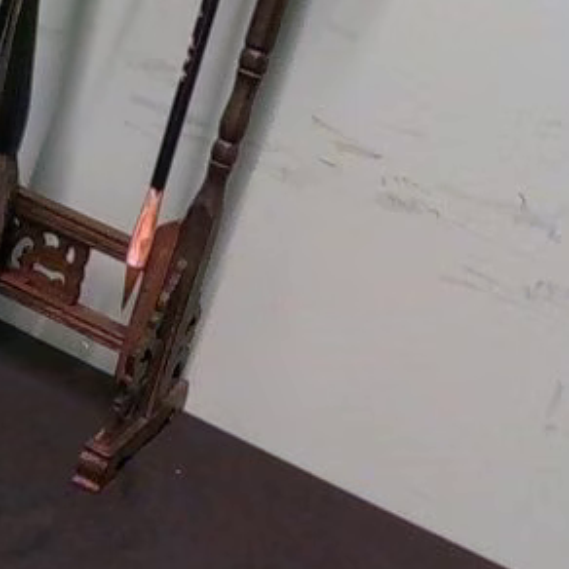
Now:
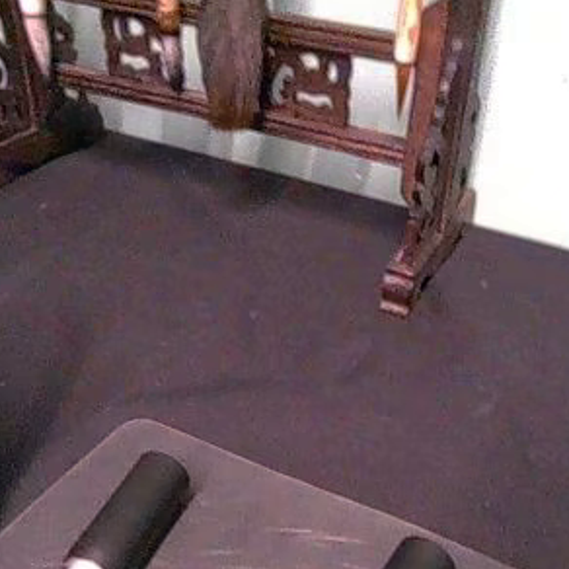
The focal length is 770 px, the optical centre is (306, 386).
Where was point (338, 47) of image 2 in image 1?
[78, 236]
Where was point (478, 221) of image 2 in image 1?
[187, 409]
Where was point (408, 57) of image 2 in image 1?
[137, 263]
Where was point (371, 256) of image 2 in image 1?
[77, 426]
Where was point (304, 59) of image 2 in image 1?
[47, 237]
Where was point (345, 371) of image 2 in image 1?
[20, 542]
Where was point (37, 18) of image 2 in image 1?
out of view
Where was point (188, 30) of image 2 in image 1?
out of view
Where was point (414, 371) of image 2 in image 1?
[88, 550]
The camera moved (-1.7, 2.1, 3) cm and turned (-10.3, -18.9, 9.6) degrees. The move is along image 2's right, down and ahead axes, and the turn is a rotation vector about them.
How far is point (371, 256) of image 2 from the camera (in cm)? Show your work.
In image 1: (77, 426)
Lens distortion: small
With the camera's turn undone = (77, 426) rotated by (10.3, 18.9, -9.6) degrees = (335, 303)
Parallax in y = 303 - 256 = 47 px
Pixels from centre = 303 - 386 = -83 px
Depth = (focal length * move down - pixels from centre * move ahead) / parallax = (770 * 2.1 - (-83) * 3) / 47 = (1617 - (-249)) / 47 = 1866 / 47 = 39.7 cm
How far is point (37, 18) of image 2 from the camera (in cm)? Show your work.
In image 1: out of view, so can't triangulate
Estimated depth: about 39.2 cm
